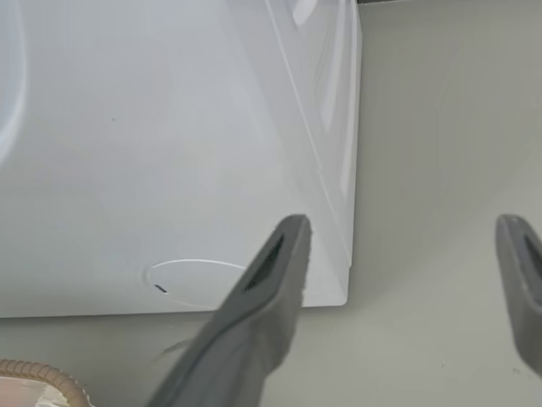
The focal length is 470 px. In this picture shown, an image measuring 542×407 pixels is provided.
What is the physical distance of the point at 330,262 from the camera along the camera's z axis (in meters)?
0.398

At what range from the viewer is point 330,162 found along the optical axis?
41.4cm

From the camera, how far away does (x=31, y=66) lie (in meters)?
0.256

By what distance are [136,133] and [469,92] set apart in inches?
19.52

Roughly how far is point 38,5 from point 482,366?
0.419 metres

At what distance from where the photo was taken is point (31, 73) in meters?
0.260

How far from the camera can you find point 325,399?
0.444m

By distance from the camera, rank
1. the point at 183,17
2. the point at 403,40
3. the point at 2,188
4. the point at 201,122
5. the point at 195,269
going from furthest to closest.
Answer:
the point at 403,40, the point at 195,269, the point at 2,188, the point at 201,122, the point at 183,17

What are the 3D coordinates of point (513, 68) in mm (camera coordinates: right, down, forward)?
(346, -199, 620)

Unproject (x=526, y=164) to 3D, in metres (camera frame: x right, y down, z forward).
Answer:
(0.308, -0.049, 0.522)

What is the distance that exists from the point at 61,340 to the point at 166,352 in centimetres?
12.8

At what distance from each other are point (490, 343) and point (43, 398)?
15.00 inches

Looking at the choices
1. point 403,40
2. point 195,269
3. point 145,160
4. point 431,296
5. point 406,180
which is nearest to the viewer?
point 145,160

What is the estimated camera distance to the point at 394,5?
31.04 inches

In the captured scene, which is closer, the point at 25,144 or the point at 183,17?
the point at 183,17

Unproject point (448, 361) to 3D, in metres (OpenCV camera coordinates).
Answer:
(0.166, 0.152, 0.424)

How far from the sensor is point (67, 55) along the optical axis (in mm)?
247

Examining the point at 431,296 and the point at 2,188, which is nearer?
the point at 2,188

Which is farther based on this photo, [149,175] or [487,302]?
[487,302]

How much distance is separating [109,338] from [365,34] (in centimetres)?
57.0

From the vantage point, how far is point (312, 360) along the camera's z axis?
469mm

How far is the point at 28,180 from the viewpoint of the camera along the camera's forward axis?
13.32 inches

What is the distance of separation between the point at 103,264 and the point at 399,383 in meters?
0.279
